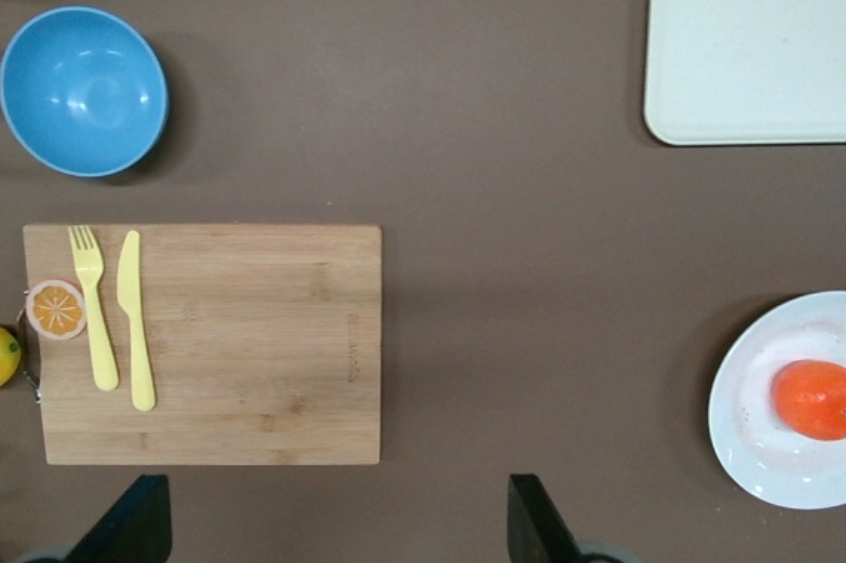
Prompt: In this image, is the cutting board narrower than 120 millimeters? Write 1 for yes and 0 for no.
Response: 0

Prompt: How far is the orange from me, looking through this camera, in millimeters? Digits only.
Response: 537

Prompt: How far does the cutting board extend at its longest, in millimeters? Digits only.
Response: 339

